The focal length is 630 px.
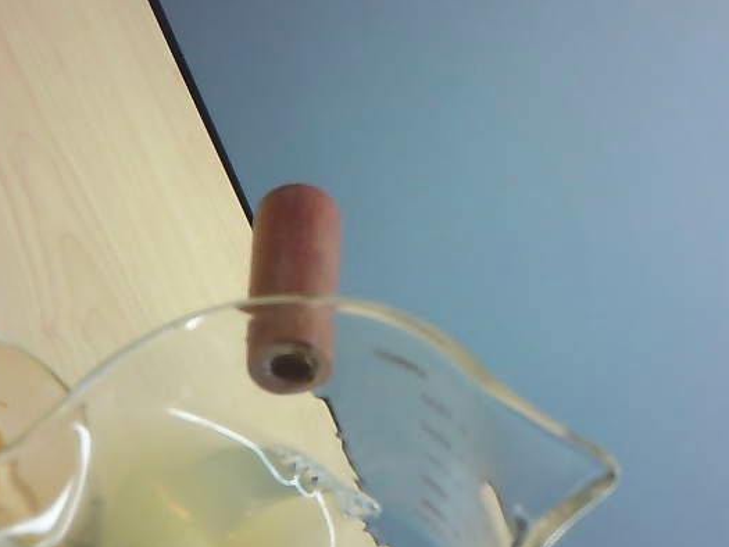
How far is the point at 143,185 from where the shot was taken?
46.7 cm

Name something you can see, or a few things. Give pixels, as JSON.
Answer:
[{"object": "cup", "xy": [446, 426]}]

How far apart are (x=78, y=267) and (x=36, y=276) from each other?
30mm

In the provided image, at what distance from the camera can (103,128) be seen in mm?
454

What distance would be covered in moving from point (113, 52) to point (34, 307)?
0.239 meters

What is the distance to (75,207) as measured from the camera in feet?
1.327

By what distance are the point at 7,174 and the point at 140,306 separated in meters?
0.110

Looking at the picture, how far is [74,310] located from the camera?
373 millimetres

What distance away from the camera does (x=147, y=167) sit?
480 mm

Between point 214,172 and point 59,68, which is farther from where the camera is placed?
point 214,172

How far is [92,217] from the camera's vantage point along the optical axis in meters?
0.413

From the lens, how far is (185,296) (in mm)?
460

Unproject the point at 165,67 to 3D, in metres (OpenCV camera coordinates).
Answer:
(-0.171, -0.177, 0.550)

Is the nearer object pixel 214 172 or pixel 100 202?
pixel 100 202

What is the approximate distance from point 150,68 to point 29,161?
0.583 ft

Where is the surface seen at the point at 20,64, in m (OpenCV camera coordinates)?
(-0.221, -0.134, 0.411)

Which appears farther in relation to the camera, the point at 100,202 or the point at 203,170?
the point at 203,170

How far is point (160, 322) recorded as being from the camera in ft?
1.404
